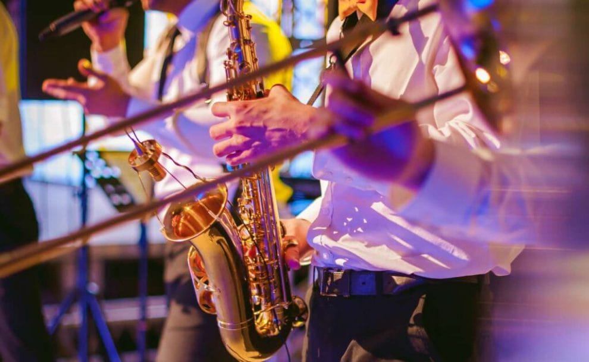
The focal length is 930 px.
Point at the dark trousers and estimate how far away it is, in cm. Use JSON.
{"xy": [395, 325], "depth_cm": 174.5}
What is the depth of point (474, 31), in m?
1.198
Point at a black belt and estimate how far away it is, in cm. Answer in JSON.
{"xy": [376, 282], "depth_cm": 177.5}
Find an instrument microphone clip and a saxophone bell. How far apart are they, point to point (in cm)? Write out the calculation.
Instrument microphone clip: at (147, 159), depth ≈ 200.0 cm
Saxophone bell: at (233, 277), depth ≈ 210.1 cm
Difference across the image ≈ 32.1 cm
Depth difference = 210.1 − 200.0 = 10.1 cm
Distance = √(difference across the image² + depth difference²) = √(32.1² + 10.1²) = 33.7 cm
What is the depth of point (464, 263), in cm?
170.1
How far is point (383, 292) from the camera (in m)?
1.768
